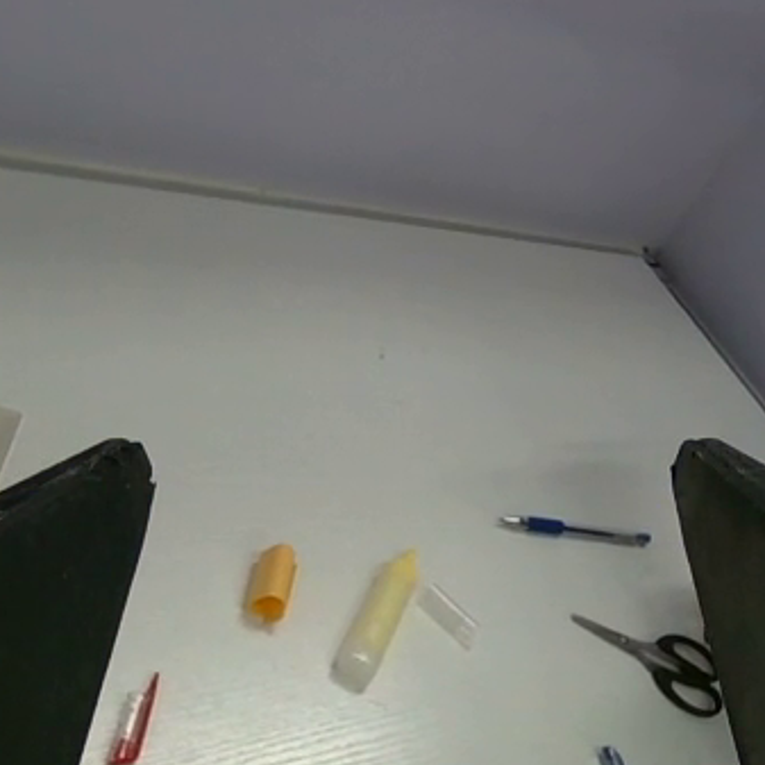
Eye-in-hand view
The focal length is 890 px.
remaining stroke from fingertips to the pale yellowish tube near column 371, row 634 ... 117 millimeters.
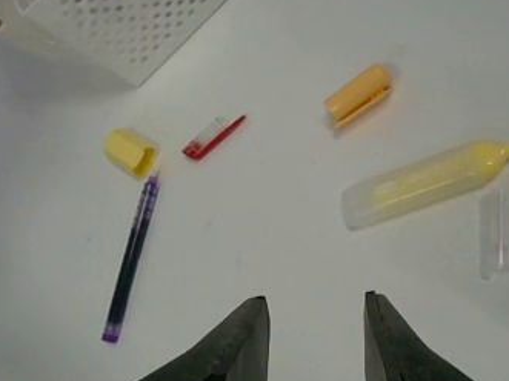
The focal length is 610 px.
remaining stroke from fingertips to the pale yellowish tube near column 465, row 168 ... 146 millimeters.
